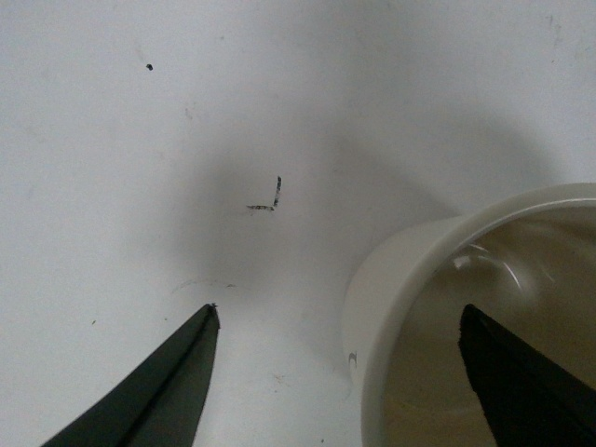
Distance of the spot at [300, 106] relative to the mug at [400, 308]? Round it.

0.10 m

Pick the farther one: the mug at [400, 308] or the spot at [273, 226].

the spot at [273, 226]

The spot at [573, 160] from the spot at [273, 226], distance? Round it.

0.13 m

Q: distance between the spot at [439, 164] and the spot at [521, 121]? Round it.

0.04 m

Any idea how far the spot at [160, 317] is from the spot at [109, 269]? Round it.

0.03 m

